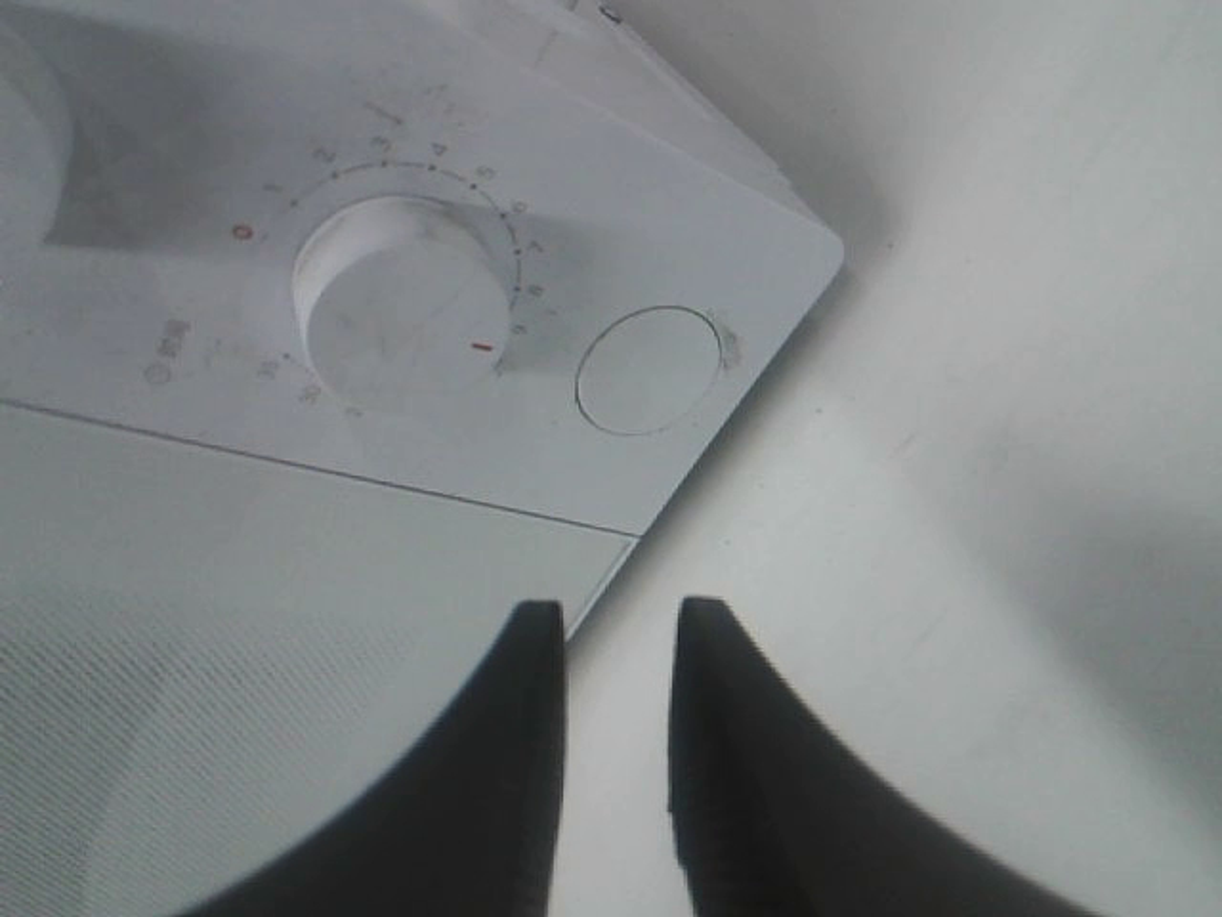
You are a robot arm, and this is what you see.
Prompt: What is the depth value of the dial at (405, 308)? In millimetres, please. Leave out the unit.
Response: 170

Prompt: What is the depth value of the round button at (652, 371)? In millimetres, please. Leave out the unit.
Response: 219

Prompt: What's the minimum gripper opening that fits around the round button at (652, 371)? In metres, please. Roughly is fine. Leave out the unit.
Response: 0.04

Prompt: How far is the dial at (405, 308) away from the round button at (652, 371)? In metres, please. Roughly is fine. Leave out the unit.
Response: 0.07

